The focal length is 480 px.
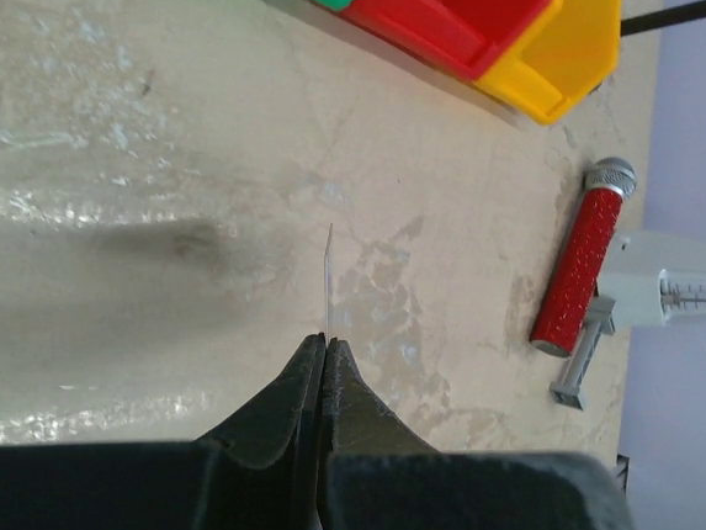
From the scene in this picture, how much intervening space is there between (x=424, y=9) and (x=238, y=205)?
14.6cm

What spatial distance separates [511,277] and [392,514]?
0.438m

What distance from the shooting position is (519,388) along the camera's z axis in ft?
1.562

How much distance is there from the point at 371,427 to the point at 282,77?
21.7cm

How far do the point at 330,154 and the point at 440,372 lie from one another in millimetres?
196

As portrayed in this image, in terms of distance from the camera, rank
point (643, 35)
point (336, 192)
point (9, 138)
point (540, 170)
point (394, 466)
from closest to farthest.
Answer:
1. point (394, 466)
2. point (9, 138)
3. point (336, 192)
4. point (540, 170)
5. point (643, 35)

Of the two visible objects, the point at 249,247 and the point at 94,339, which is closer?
the point at 94,339

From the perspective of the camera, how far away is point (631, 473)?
73.6 centimetres

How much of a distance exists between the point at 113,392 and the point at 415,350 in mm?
209

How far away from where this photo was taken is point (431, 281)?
35.8 cm

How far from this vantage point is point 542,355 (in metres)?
0.506

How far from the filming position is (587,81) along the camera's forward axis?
14.82 inches

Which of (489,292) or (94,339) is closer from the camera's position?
(94,339)

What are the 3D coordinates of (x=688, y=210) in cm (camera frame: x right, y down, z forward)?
(47.6, -7.8, 67.5)

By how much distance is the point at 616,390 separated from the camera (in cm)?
69.6

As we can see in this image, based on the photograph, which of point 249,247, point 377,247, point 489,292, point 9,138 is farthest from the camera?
point 489,292

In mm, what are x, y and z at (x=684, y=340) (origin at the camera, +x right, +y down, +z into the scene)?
(474, 108, 679)

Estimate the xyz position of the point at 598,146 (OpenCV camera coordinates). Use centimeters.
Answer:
(28.9, -14.0, 56.2)

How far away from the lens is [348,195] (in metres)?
0.292

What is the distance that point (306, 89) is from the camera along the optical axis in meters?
0.263

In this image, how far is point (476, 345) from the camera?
0.410 metres

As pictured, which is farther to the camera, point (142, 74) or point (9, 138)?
point (142, 74)

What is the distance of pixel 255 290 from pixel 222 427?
0.175 metres
